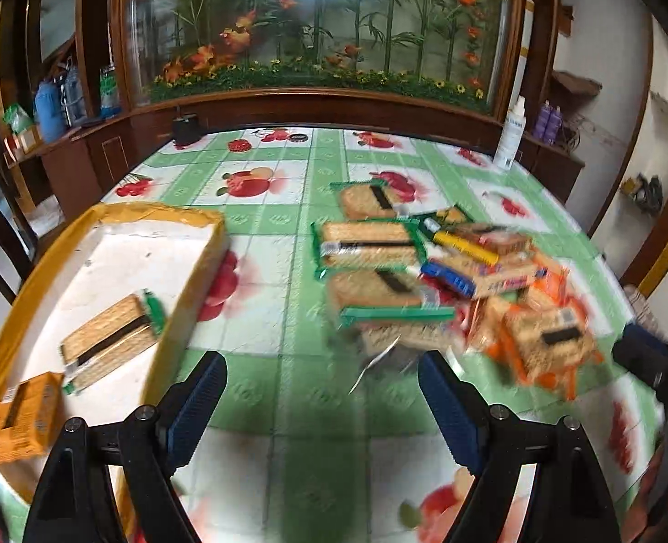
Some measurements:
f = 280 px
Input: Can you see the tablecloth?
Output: Yes.
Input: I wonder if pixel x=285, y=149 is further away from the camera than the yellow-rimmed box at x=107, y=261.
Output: Yes.
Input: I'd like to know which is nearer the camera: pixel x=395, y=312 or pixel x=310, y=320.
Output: Pixel x=395, y=312.
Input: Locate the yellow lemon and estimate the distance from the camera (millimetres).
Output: Not visible.
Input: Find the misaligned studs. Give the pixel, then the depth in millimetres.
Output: No misaligned studs visible.
